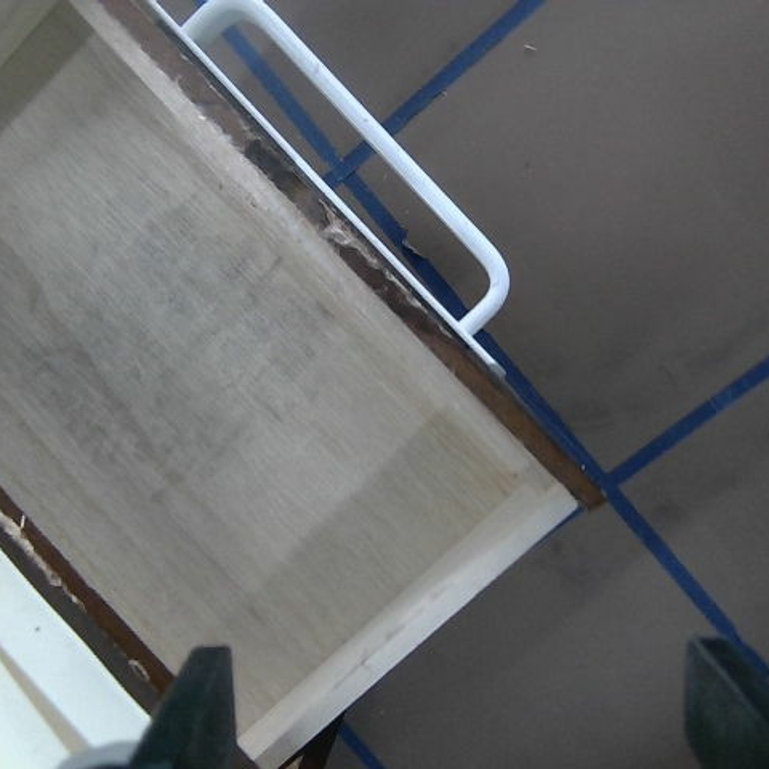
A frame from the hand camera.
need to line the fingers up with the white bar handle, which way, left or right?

left

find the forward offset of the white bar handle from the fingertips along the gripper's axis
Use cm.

14.4

